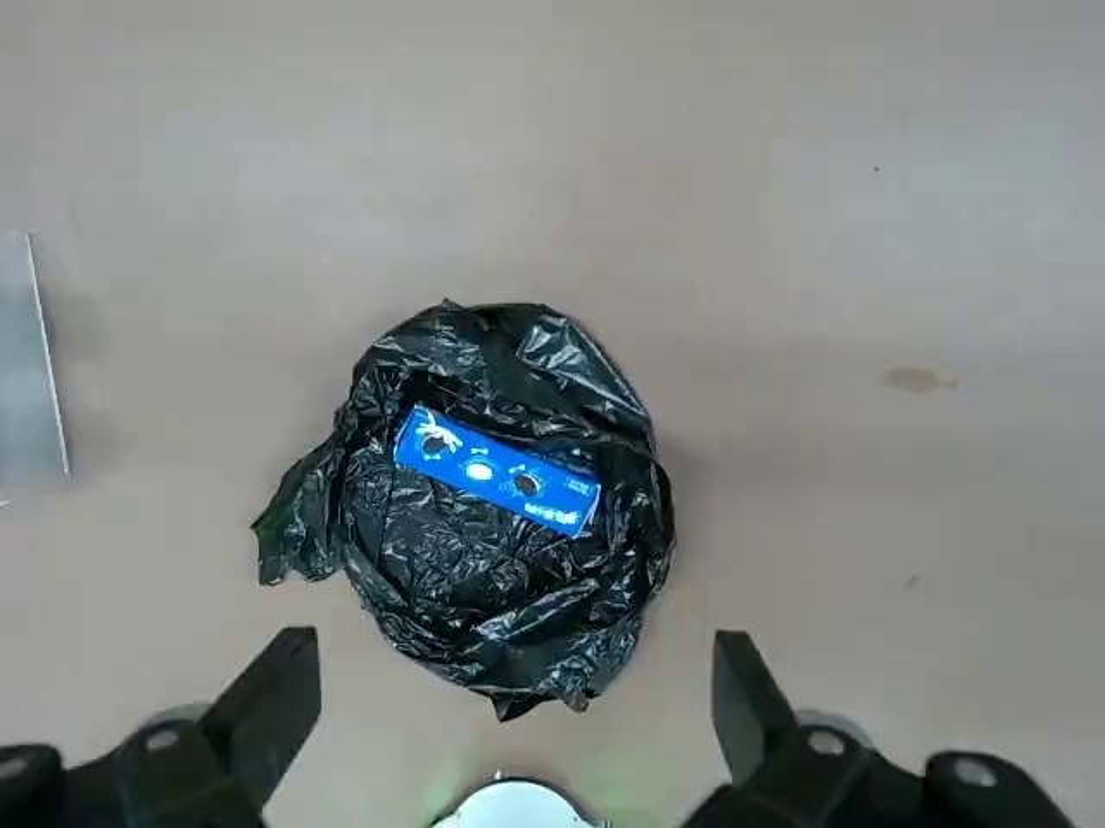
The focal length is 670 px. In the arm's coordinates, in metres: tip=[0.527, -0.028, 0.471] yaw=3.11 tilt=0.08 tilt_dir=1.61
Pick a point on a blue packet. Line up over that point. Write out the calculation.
Blue packet: at (496, 473)
Spot straight below the gripper: (550, 387)
Gap right in the picture: about -0.048 m
Gap up in the picture: about -0.079 m
Picture right, in the arm's axes = (cos(yaw), sin(yaw)) = (cos(3.11), sin(3.11)) = (-1.000, 0.032)
Picture up, in the arm's axes = (-sin(yaw), cos(yaw)) = (-0.032, -1.000)
Move = gap right * picture right + gap up * picture up = -0.048 * (-1.000, 0.032) + (-0.079) * (-0.032, -1.000) = (0.051, 0.077) m
Goal = tip + move = (0.527, -0.028) + (0.051, 0.077) = (0.578, 0.049) m
Length of the move = sqrt(0.051^2 + 0.077^2) = 0.092 m
Lined up to begin with (within 0.02 m)? 0.092 >= 0.02, so no
